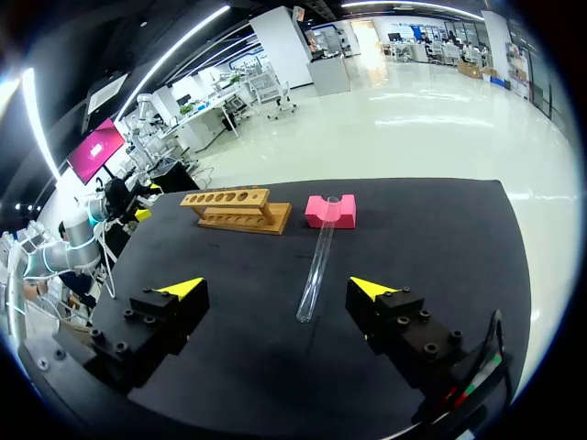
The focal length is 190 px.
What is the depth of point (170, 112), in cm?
496.1
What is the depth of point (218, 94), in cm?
398.3
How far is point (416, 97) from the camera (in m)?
2.144
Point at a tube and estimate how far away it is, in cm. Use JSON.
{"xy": [306, 306], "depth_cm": 24.9}
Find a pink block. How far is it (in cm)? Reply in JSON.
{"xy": [343, 215], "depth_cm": 28.9}
